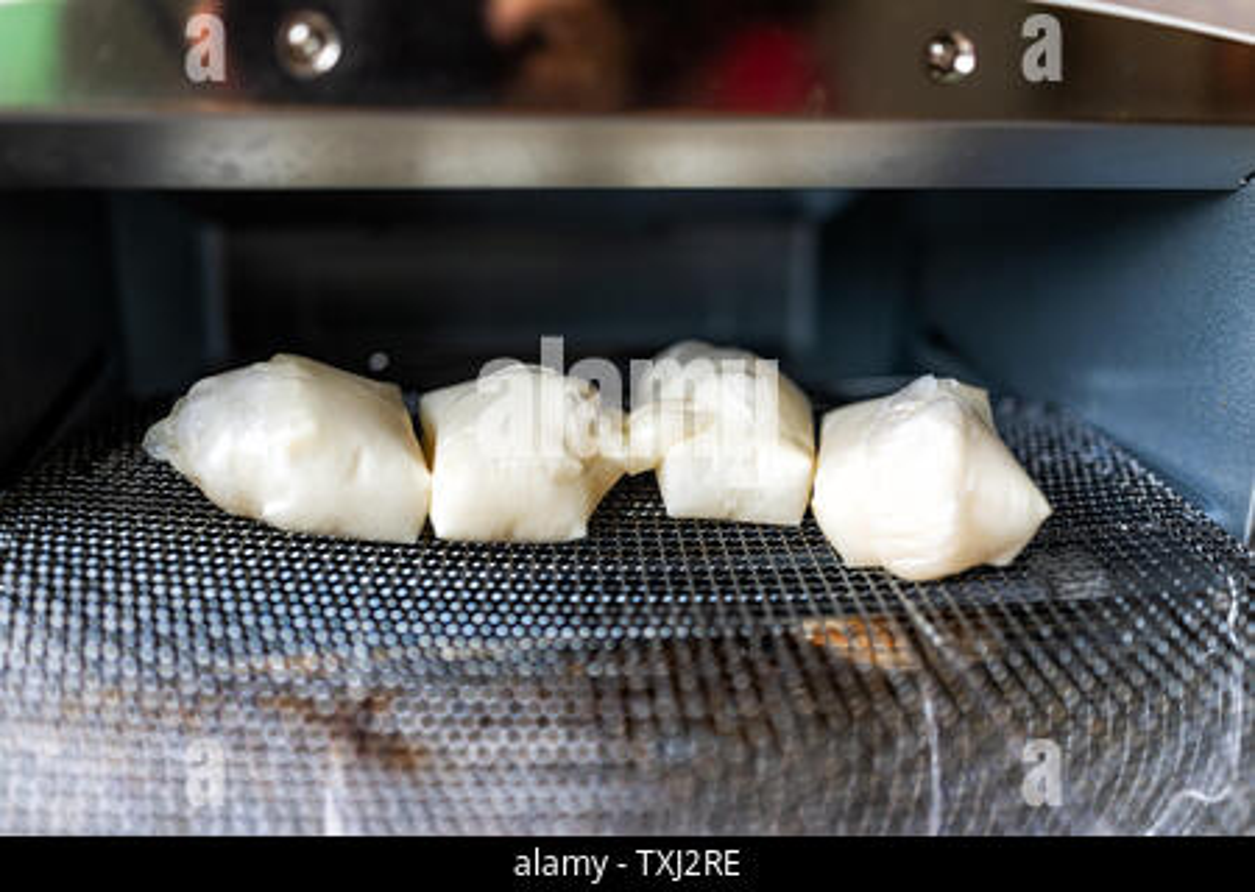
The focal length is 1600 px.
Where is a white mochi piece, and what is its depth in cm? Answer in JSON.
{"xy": [299, 450], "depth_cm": 29.3}
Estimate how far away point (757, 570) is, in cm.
29.9
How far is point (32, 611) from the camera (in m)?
0.278
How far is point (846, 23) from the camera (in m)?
0.261
